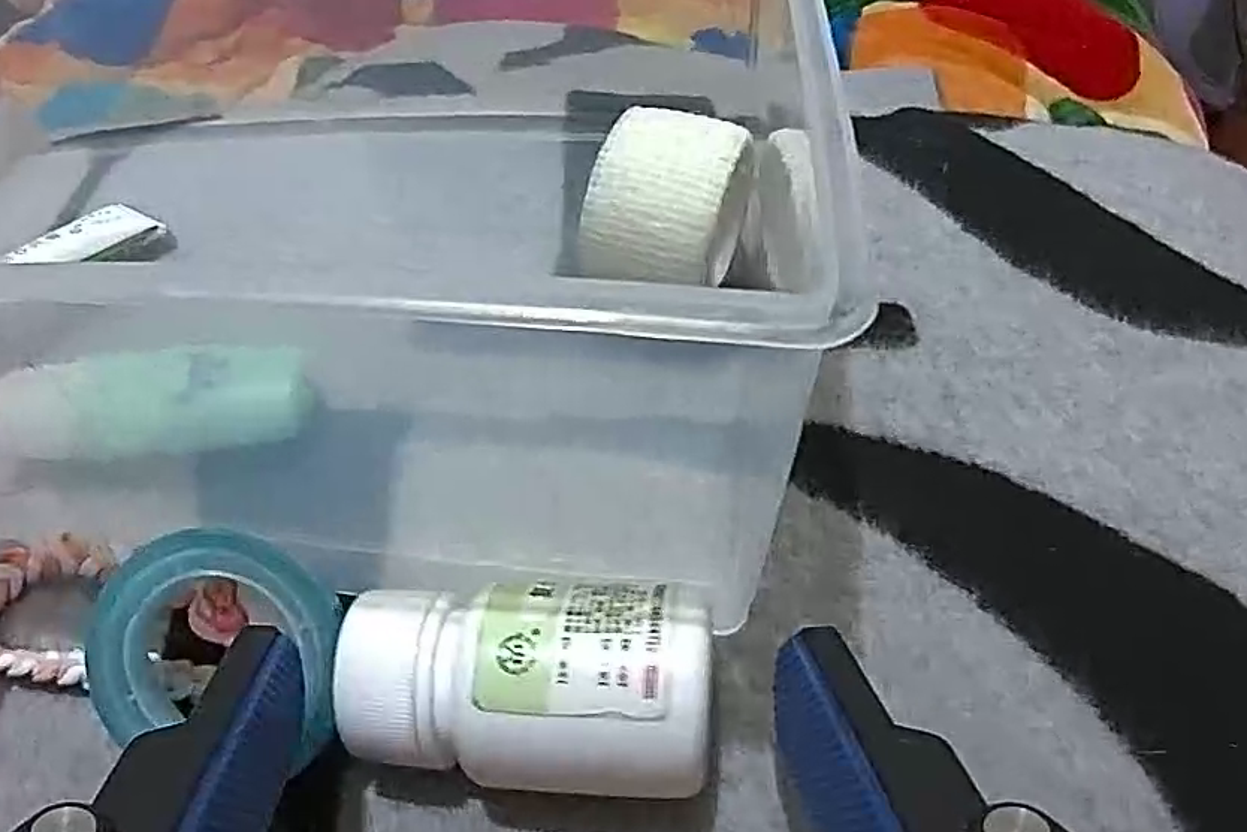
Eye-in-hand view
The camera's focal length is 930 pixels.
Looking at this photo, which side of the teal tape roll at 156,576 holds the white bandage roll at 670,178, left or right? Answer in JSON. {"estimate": "right"}
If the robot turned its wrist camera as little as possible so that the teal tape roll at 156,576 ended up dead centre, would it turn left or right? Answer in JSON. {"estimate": "left"}
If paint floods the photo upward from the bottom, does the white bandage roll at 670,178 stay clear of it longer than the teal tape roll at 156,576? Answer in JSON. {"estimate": "yes"}
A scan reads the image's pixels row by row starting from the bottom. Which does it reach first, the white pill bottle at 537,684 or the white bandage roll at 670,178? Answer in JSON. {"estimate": "the white pill bottle"}
